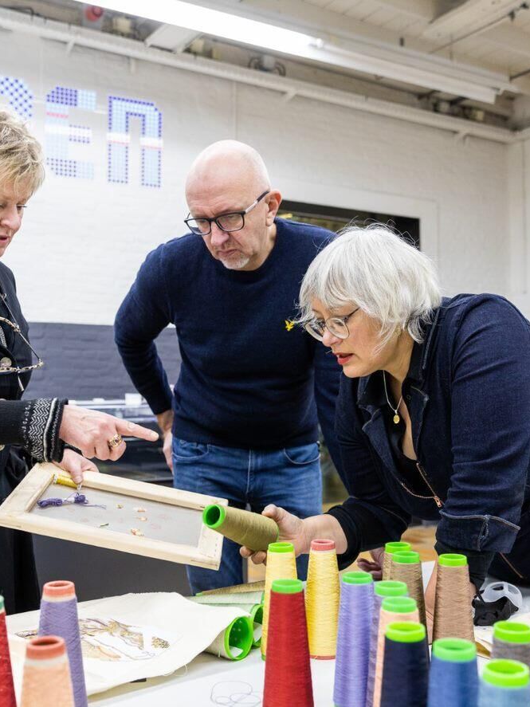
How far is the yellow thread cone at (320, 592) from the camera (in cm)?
120.4
